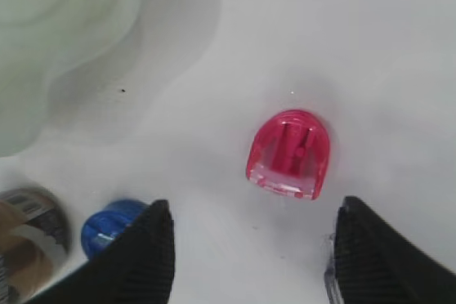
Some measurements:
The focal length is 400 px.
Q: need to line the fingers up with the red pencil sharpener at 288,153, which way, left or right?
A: right
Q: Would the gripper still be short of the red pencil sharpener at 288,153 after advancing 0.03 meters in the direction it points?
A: yes
